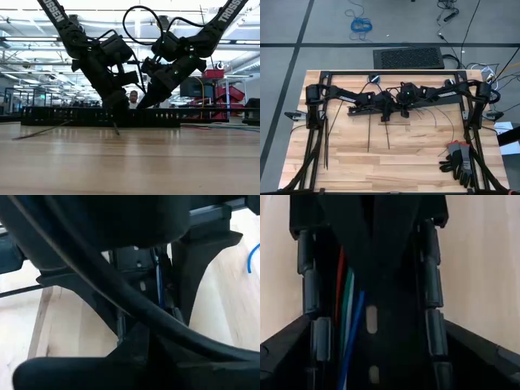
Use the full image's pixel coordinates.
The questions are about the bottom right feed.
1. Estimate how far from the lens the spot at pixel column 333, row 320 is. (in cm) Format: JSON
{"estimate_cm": 8.8}
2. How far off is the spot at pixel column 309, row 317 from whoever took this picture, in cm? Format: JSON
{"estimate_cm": 8.1}
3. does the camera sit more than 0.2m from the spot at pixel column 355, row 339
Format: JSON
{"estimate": false}
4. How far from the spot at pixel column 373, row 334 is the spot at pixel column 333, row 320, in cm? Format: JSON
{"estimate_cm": 1.6}
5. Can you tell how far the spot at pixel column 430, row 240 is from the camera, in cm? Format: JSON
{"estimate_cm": 8.9}
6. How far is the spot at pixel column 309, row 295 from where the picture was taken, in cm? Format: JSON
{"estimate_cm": 8.1}
